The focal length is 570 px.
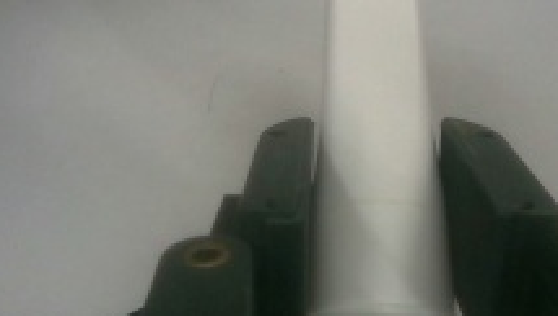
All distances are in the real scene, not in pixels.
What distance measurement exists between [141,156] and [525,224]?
126 millimetres

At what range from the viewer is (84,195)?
0.164 meters

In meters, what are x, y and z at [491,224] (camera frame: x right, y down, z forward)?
(0.026, 0.008, 0.066)

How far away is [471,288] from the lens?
72 millimetres

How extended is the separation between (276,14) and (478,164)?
134mm

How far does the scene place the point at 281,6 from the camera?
19.8cm

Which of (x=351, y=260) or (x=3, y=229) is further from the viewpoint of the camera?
(x=3, y=229)

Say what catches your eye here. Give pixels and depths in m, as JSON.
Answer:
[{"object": "tube", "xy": [375, 125], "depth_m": 0.082}]

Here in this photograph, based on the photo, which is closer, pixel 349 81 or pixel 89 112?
pixel 349 81

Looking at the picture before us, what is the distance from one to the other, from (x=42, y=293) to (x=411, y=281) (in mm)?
112

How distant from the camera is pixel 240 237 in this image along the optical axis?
0.070m

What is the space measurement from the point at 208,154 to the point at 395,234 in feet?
0.335

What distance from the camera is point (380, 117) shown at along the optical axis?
8.2 centimetres

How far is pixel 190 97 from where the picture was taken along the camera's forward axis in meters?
0.180

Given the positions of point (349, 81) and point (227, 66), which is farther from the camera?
point (227, 66)

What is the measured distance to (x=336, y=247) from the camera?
7.4 cm

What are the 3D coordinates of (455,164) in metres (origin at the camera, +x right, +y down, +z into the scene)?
(0.025, 0.001, 0.079)

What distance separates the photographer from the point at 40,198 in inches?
6.51
